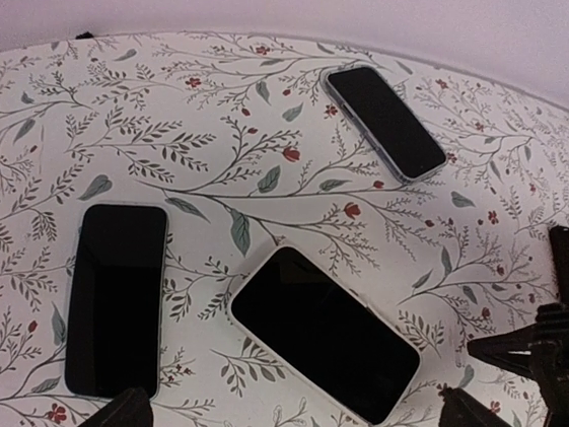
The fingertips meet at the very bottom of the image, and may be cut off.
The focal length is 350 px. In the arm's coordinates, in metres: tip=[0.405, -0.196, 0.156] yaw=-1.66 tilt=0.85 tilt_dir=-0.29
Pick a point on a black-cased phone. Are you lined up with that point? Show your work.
Black-cased phone: at (412, 155)
Spot straight below the gripper: (248, 387)
Offset right in the picture ≈ 0.150 m
Offset up in the picture ≈ 0.209 m
Picture right, in the arm's axes = (cos(yaw), sin(yaw)) = (cos(-1.66), sin(-1.66)) = (-0.089, -0.996)
Picture up, in the arm's axes = (-sin(yaw), cos(yaw)) = (0.996, -0.089)
Move = offset right × picture right + offset up × picture up = 0.150 × (-0.089, -0.996) + 0.209 × (0.996, -0.089) = (0.195, -0.168) m
Goal = tip + move = (0.405, -0.196) + (0.195, -0.168) = (0.600, -0.364) m
Distance to move = √(0.195² + (-0.168)²) = 0.257 m
Lined up (within 0.02 m)? 0.257 ≥ 0.02, so no
